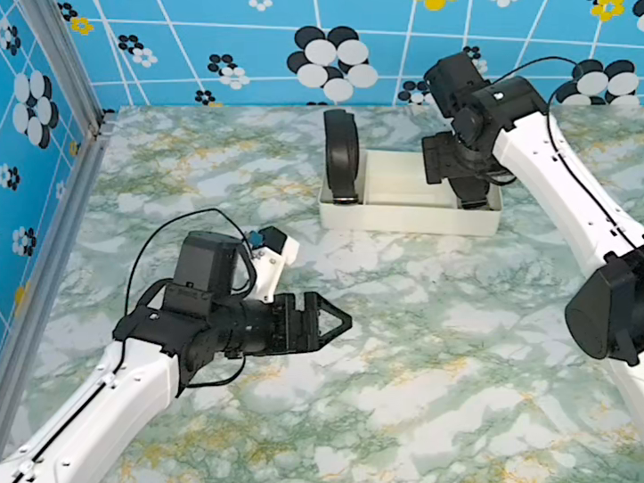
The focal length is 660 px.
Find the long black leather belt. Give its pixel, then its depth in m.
(343, 138), 0.970 m
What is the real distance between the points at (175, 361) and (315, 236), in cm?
49.6
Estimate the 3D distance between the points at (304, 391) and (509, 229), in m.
0.42
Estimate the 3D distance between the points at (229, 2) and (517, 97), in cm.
56.9
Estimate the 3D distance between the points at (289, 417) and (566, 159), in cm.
50.1
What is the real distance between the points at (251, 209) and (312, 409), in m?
0.36
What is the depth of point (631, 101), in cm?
124.0
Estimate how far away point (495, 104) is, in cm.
71.4
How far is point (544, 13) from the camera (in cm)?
109.9
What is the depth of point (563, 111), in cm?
124.5
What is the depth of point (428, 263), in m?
1.03
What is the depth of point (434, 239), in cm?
106.5
